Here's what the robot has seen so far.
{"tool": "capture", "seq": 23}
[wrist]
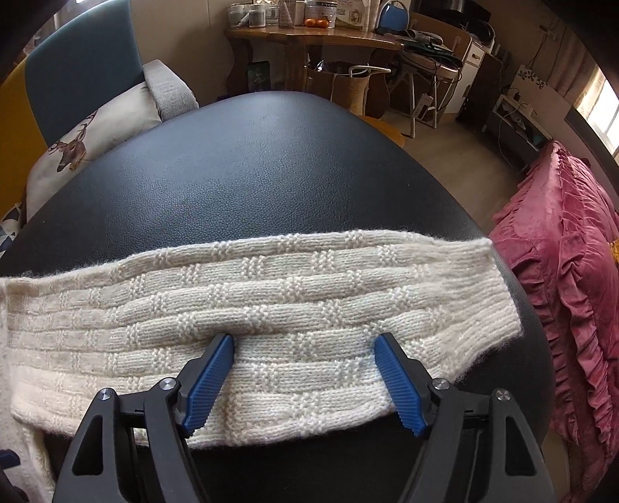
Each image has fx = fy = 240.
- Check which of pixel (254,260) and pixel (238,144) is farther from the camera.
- pixel (238,144)
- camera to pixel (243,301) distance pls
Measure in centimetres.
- 11.6 cm
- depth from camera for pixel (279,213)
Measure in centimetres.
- 15.7 cm
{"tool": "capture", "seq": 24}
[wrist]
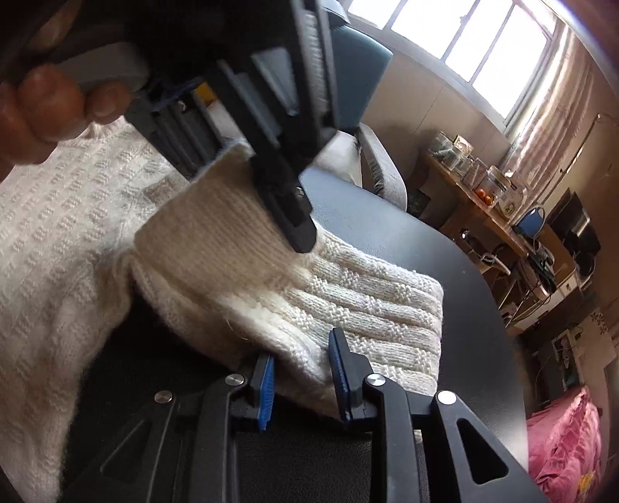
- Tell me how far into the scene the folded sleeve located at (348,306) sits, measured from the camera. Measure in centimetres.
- 14.0 cm
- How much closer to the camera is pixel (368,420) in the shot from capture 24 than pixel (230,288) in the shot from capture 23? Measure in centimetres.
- 5.6 cm
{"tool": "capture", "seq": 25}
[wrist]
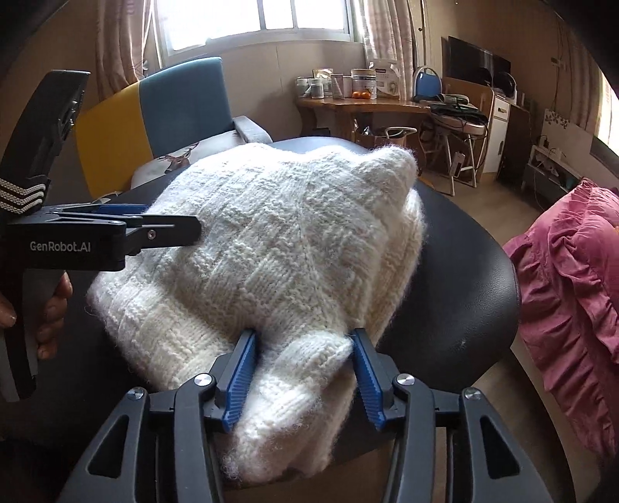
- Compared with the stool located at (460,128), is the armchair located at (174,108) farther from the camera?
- no
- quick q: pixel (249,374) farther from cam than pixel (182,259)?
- no
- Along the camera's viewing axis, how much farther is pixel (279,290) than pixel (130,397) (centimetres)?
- 5.3 cm
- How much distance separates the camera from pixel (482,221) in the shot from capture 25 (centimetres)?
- 101.0 cm
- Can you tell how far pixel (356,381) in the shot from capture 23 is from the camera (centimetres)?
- 10.6 cm
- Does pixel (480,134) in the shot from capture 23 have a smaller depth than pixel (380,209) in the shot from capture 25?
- no
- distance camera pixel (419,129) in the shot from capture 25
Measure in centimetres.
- 90.6 cm
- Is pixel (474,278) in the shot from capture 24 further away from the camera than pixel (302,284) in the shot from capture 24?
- yes
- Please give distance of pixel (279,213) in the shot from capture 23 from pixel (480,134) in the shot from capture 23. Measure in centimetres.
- 210.8 cm
